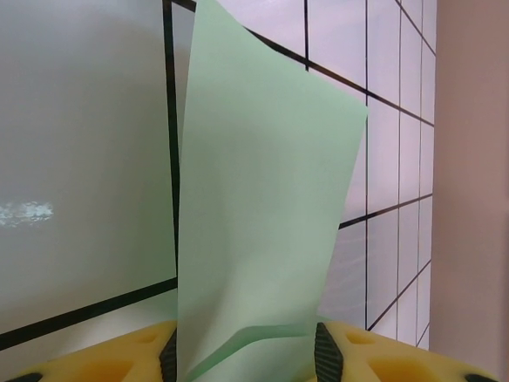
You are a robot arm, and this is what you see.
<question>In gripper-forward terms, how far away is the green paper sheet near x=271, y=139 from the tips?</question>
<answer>Around 0.090 metres.</answer>
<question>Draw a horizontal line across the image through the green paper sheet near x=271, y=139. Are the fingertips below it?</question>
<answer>Yes.</answer>
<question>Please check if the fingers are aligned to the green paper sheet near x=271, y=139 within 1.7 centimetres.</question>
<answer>No.</answer>
